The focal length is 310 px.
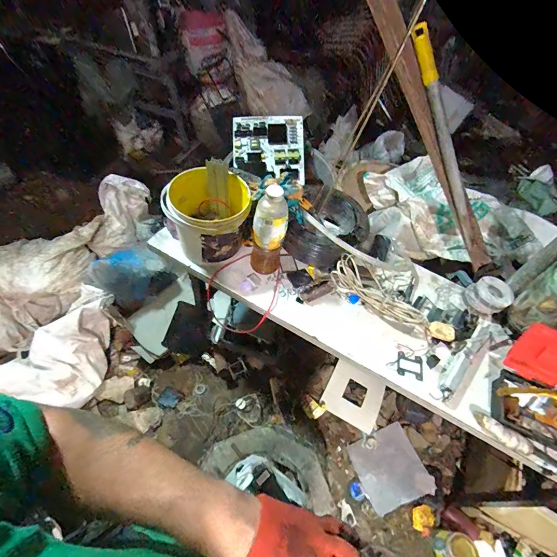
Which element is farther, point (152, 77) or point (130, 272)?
point (152, 77)

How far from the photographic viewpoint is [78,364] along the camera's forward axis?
4.023 feet

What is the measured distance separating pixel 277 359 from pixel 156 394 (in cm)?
52.3

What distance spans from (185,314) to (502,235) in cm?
129.4

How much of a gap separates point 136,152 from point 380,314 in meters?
2.360

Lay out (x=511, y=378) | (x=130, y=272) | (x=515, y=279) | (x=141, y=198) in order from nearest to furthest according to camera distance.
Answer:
(x=511, y=378)
(x=515, y=279)
(x=130, y=272)
(x=141, y=198)

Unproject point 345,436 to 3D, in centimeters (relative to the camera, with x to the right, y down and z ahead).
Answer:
(27.6, 65.5, 130.4)

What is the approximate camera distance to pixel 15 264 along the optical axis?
1.248 meters

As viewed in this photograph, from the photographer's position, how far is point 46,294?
49.15 inches

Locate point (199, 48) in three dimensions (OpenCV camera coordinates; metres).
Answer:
(-0.571, -1.672, 2.287)

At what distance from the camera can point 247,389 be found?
1.344 meters

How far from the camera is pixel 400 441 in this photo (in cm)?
127.2

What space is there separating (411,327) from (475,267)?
0.290 m

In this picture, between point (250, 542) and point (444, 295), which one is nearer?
point (250, 542)

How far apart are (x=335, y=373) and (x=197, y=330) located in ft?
2.090

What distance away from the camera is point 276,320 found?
31.95 inches

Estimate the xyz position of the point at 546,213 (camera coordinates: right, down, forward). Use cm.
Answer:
(158.6, -38.5, 185.9)

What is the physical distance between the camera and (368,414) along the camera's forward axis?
1.354m

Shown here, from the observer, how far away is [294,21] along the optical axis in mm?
2272

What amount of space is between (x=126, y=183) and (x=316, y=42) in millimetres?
1844

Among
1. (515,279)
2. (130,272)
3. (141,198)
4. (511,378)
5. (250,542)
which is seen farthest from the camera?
(141,198)

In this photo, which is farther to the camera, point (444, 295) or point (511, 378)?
point (444, 295)

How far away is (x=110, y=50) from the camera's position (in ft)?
5.573
